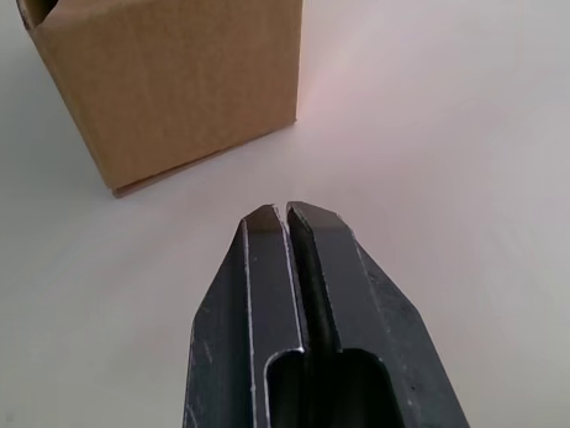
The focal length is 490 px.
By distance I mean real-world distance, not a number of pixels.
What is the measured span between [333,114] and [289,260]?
107mm

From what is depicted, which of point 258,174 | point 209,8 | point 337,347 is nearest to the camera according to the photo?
point 337,347

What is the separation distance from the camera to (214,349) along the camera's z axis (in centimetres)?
6.2

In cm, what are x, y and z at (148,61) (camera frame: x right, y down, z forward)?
(-3.6, -4.0, 12.3)

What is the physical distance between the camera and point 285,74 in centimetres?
15.0

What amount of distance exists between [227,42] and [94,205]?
70 millimetres

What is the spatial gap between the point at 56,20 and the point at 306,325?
8.8cm

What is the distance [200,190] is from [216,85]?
35 millimetres

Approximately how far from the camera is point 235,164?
6.40 inches

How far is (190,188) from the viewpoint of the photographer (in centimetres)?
15.9

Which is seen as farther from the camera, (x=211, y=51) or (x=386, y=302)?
(x=211, y=51)

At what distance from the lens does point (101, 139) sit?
137mm

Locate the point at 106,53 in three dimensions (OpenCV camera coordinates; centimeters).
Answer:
(-4.4, -4.0, 11.6)

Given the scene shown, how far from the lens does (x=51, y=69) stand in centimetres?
11.3

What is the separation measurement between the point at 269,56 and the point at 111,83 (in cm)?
4.6

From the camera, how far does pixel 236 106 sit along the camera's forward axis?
0.496 ft

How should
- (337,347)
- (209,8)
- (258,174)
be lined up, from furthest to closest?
(258,174)
(209,8)
(337,347)

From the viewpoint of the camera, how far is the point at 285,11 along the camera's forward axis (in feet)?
0.431

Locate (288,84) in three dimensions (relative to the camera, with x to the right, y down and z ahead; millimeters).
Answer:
(1, -41, 154)

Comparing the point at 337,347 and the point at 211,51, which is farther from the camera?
the point at 211,51

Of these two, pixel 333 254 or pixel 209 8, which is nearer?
pixel 333 254

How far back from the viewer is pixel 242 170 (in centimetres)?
16.1
